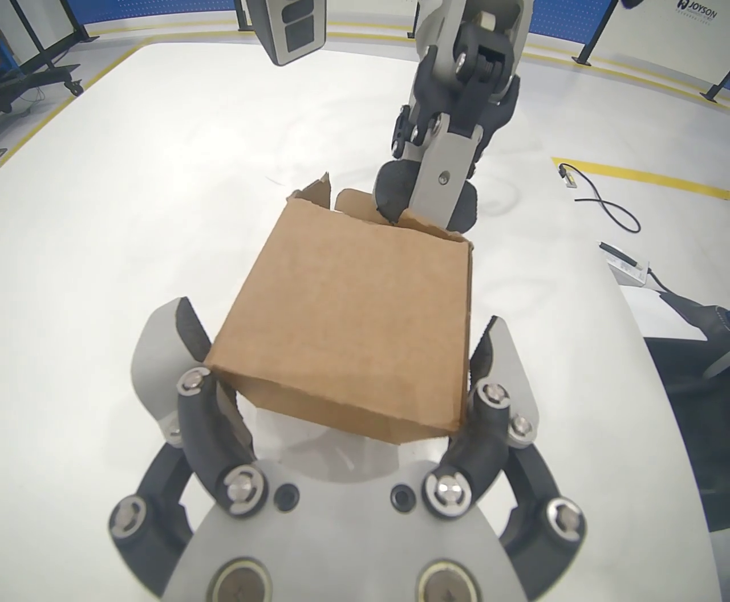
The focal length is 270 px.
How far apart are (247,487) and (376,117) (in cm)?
37.8

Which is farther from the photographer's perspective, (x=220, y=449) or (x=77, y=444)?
(x=77, y=444)

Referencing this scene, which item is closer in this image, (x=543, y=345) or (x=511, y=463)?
(x=511, y=463)

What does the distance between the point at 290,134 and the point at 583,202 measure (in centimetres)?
150.1

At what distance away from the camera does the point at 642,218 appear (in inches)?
46.26

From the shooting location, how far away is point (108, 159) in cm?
25.3

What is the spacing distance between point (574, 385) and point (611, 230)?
1434mm

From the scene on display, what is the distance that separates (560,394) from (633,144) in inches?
92.29

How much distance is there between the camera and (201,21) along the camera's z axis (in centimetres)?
211.4

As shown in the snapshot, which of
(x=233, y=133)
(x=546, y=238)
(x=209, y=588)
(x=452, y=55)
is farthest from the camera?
(x=233, y=133)

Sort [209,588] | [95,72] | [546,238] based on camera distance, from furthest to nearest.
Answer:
[95,72]
[546,238]
[209,588]

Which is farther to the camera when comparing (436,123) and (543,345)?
(543,345)

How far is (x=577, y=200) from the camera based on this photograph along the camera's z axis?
3.930 ft

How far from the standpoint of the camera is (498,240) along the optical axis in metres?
0.23

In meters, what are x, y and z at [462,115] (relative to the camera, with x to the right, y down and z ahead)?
(0.050, -0.084, 0.116)

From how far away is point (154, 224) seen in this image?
21.5cm

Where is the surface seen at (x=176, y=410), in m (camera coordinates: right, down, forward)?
(-0.050, 0.031, 0.078)

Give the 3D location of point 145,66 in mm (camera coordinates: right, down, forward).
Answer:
(-296, -349, 362)

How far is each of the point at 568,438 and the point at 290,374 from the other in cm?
17.3

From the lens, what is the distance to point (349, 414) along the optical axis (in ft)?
0.30

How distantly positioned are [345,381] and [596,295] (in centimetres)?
23.9

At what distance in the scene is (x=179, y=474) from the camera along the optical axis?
0.246 feet

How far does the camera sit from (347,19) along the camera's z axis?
211.6 centimetres
